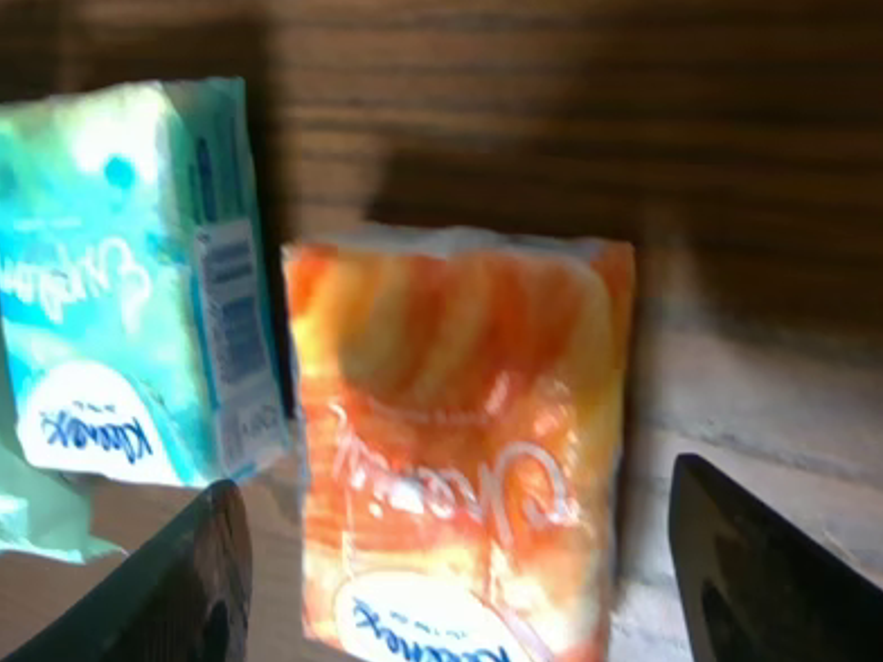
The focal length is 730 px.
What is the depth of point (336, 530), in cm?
11.5
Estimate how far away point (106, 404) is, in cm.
13.5
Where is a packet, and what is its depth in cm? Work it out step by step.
Pixel: (118, 179)
Endpoints: (104, 90), (154, 483)
Apparent size = √((154 − 104)² + (483 − 90)²) = 396 px
True size ≈ 7.1 cm
Distance from the camera = focal length × true size ÷ apparent size = 730 × 7.1 ÷ 396 = 13.1 cm
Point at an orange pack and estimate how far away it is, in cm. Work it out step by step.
Pixel: (458, 325)
Endpoints: (309, 452), (618, 452)
Apparent size = 618 − 309 = 309 px
True size ≈ 4.7 cm
Distance from the camera = focal length × true size ÷ apparent size = 730 × 4.7 ÷ 309 = 11.1 cm
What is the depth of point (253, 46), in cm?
14.3
